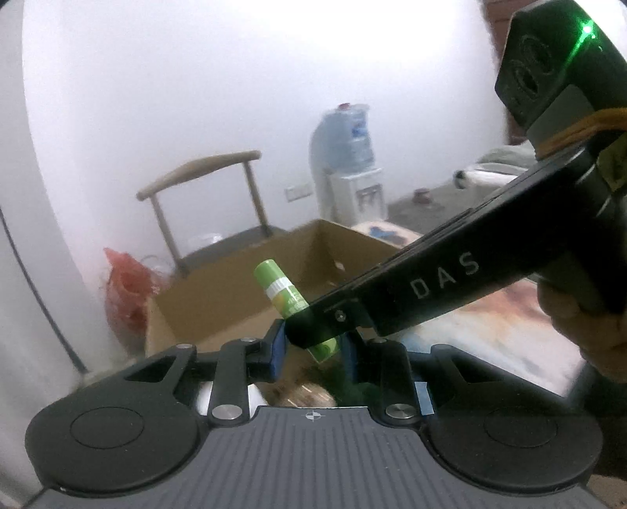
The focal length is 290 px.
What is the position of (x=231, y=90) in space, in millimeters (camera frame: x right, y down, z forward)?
(-465, -966, 1416)

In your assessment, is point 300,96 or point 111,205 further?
point 300,96

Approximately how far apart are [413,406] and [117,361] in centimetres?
143.5

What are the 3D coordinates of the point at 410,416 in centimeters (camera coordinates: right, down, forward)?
(2.3, 3.7, 6.0)

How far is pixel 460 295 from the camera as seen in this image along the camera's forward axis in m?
0.073

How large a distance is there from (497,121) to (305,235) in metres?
2.976

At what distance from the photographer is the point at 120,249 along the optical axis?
1.440 meters

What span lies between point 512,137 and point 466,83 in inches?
35.57

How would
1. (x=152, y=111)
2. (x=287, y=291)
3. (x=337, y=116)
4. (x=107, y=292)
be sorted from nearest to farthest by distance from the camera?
(x=287, y=291)
(x=107, y=292)
(x=152, y=111)
(x=337, y=116)

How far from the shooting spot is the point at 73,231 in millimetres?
915

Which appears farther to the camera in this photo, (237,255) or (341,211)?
(341,211)

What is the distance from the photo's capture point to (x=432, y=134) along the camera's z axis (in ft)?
6.707

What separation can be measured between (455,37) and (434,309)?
9.523 feet

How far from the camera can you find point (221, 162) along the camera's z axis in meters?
0.950

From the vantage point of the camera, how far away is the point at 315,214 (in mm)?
1920

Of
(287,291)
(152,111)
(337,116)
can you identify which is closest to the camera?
(287,291)

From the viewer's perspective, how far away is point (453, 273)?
7.2cm

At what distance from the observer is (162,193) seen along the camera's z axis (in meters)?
1.464

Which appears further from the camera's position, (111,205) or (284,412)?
(111,205)

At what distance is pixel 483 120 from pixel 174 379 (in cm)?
305.6

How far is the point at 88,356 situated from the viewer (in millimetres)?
996

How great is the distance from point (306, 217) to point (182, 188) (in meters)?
0.806

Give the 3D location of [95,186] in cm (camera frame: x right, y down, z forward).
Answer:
(-120.5, -41.4, 125.4)
